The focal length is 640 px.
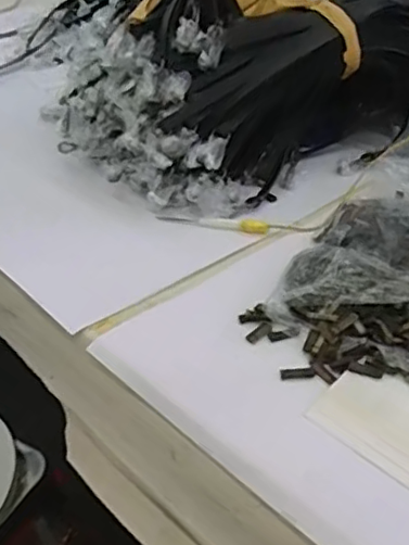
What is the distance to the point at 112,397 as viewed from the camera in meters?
0.556

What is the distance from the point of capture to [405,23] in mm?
839

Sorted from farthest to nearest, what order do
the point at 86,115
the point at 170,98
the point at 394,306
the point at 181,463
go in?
1. the point at 86,115
2. the point at 170,98
3. the point at 394,306
4. the point at 181,463

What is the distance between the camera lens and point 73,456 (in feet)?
2.068

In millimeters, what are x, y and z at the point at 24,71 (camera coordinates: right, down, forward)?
(-325, -364, 1176)

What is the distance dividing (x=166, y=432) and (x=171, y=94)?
0.410 m

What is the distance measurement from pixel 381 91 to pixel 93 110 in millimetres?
392

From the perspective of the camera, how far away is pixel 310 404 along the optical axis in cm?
51.0

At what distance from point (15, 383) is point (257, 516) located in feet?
2.242

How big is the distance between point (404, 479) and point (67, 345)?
0.324 m

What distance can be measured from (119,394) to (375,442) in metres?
0.215

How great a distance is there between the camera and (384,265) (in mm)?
597

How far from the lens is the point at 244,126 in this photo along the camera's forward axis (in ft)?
2.491

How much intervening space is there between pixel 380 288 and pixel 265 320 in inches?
4.31

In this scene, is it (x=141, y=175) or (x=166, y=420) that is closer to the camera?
(x=166, y=420)

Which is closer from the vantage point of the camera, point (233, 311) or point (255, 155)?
point (233, 311)

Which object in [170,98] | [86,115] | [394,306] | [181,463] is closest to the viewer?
[181,463]

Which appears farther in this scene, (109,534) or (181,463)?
(109,534)

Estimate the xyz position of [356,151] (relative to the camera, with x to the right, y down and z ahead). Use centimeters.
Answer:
(20.9, -16.6, 86.8)

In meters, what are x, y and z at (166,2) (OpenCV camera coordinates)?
(-0.049, -0.351, 0.836)

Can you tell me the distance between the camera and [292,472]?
18.22 inches

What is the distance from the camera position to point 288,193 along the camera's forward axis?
800 mm

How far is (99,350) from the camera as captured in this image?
1.845ft
